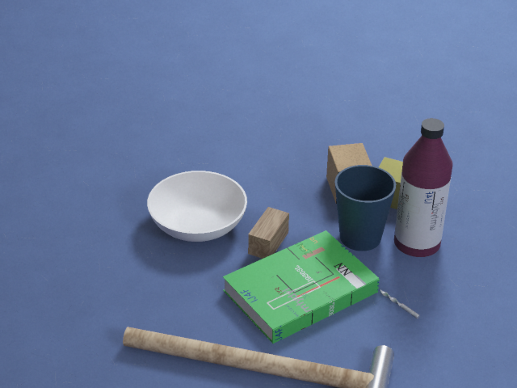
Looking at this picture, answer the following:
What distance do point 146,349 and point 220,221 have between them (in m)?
0.276

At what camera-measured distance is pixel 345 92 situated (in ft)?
6.196

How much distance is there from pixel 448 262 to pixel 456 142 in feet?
0.961

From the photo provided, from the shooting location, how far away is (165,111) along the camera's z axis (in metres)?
1.838

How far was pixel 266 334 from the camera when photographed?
1.434 meters

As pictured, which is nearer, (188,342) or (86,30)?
(188,342)

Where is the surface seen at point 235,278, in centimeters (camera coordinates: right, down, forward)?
(-3.1, 11.4, 148.3)

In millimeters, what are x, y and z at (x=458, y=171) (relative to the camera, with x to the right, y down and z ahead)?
(313, -35, 1716)

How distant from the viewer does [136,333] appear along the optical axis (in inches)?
55.15

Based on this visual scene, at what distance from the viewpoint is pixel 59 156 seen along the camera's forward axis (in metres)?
1.736

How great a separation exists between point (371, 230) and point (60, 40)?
0.781 m

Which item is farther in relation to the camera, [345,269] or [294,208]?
[294,208]

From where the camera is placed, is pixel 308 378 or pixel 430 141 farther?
pixel 430 141

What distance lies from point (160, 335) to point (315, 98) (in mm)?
626

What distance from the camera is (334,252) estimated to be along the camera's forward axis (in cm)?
152.6

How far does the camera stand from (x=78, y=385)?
4.477 ft

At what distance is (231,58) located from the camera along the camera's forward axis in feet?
6.466
